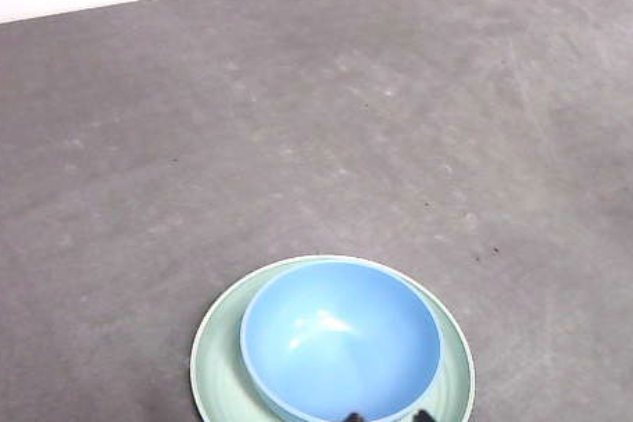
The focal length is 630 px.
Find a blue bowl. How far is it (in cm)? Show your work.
Location: (340, 340)
Endpoints: (240, 341), (440, 347)
Span in pixels = sqrt((440 - 240)**2 + (347 - 341)**2) = 200 px
Physical span ~ 14.0 cm
Depth = focal length * physical span / span in pixels = 630 * 14.0 / 200 = 44.1 cm
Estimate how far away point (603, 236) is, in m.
0.622
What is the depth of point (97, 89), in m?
0.635
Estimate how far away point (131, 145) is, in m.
0.591
